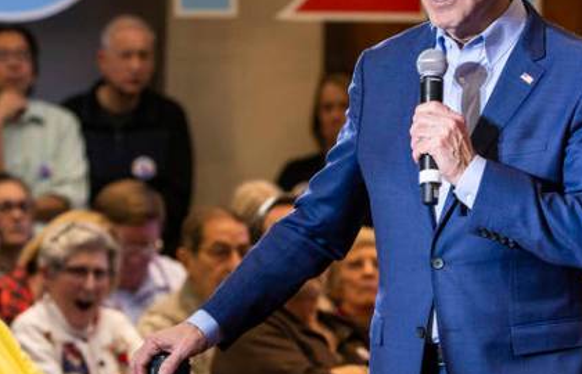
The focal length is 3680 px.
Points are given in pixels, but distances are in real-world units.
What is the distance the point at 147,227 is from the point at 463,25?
6661 millimetres

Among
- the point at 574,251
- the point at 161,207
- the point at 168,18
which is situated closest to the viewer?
the point at 574,251

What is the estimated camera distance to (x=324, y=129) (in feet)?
44.3

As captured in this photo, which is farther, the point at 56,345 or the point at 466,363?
the point at 56,345

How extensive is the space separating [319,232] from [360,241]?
4.44 metres

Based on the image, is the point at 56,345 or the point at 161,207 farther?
the point at 161,207

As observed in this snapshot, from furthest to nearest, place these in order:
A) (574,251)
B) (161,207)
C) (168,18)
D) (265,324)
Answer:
(168,18) > (161,207) > (265,324) > (574,251)

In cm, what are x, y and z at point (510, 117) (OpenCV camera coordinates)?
(29, -9, 479)

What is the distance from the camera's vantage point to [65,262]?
8.86 meters

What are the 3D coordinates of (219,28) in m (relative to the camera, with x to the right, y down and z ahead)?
(-0.28, -0.63, 14.61)

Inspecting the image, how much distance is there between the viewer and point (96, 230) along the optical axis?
9116 millimetres

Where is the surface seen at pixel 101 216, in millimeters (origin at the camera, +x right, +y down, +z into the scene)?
(-554, 87, 10822)

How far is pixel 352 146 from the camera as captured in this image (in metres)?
5.10

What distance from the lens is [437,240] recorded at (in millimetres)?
4775

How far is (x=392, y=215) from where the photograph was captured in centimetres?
487

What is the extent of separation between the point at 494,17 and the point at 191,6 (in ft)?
29.7

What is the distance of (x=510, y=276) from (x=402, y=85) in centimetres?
39

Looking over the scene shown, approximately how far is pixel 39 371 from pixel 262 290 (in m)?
3.08

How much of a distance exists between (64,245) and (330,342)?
0.72m

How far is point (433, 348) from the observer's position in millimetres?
4815

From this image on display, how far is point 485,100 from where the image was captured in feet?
15.9

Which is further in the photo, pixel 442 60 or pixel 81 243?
pixel 81 243

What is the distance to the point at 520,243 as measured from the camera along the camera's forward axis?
14.8 ft
